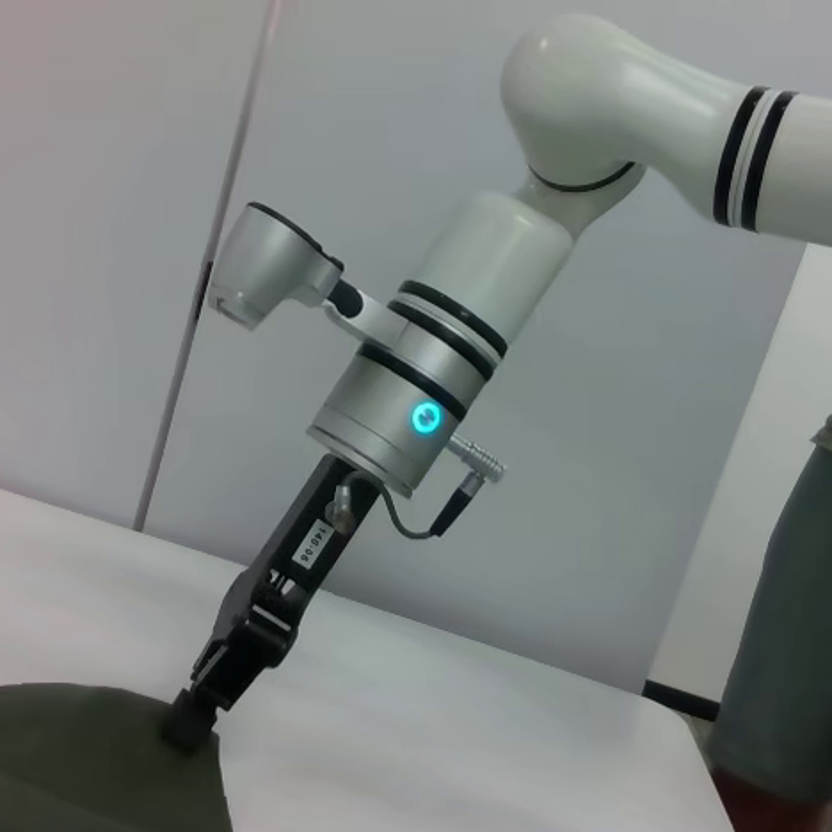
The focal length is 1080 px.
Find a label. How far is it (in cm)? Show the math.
Location: (317, 537)
Edges: (299, 565), (327, 525)
Apparent size = sqrt((327 - 299)^2 + (565 - 525)^2) = 49 px
True size ≈ 2.1 cm
Distance = focal length * true size / apparent size = 1080 * 2.1 / 49 = 46.3 cm
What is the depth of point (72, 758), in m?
0.463
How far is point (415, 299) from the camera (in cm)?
47.2
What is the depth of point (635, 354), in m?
0.749
